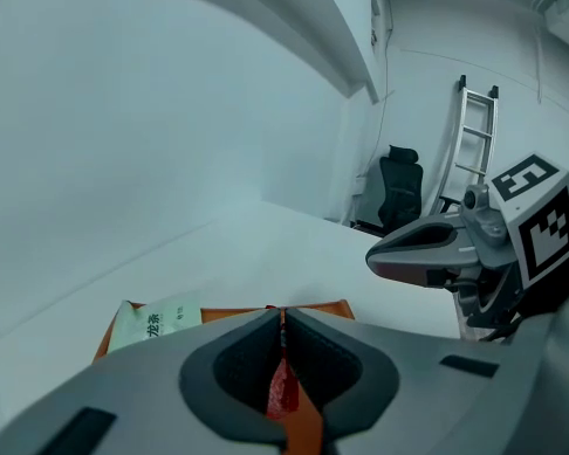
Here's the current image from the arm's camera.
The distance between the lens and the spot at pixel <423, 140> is 1.413m.
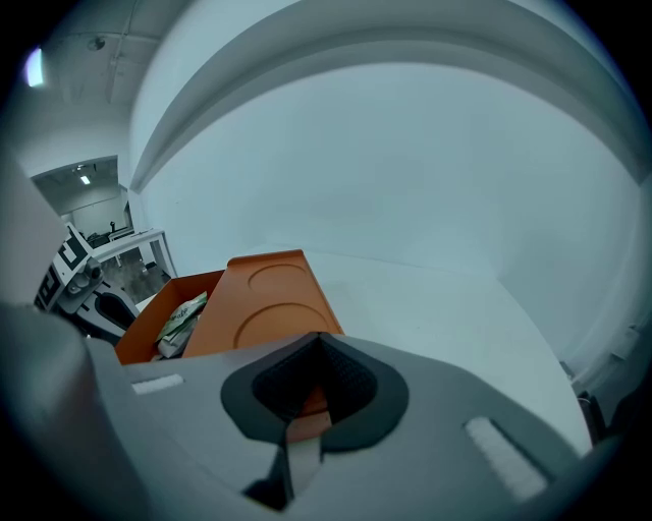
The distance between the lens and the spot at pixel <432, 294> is 0.270m.
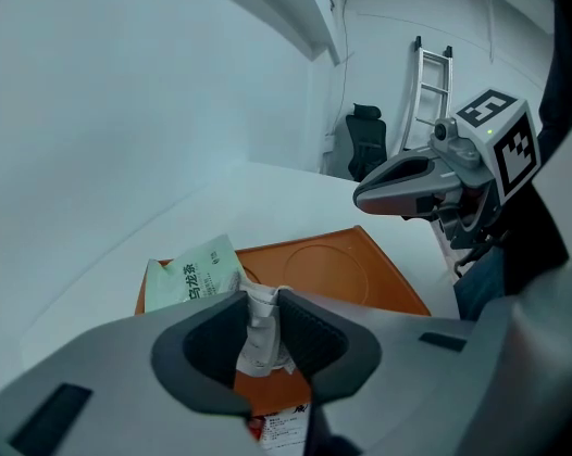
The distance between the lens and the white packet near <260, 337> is 0.111m.
